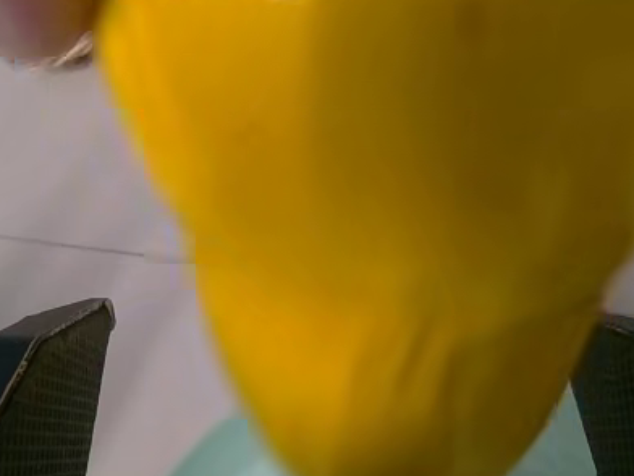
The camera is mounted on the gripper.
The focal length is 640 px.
<question>Taking depth into account, what's the distance between the spot at <212, 10> and the spot at <296, 63>? No need to be exact. Use a full sentence.</question>
<answer>The direct distance between the spot at <212, 10> and the spot at <296, 63> works out to 1 cm.</answer>
<question>Taking depth into account, what's the distance between the spot at <236, 42> and the spot at <413, 399>? No need to be exact. Use a full sentence.</question>
<answer>The direct distance between the spot at <236, 42> and the spot at <413, 399> works out to 4 cm.</answer>
<question>Compute the depth of the spot at <225, 44> in camera coordinates. No need to be exact. Use a full sentence.</question>
<answer>From the lens, the spot at <225, 44> is about 6 cm away.</answer>
<question>What's the depth of the spot at <296, 63> in this frame? No need to be exact. Use a full sentence.</question>
<answer>The spot at <296, 63> has a depth from the camera of 6 cm.</answer>
<question>Does the spot at <236, 42> sit beyond the 20 cm mark from the camera? (Y/N)</question>
<answer>N.</answer>
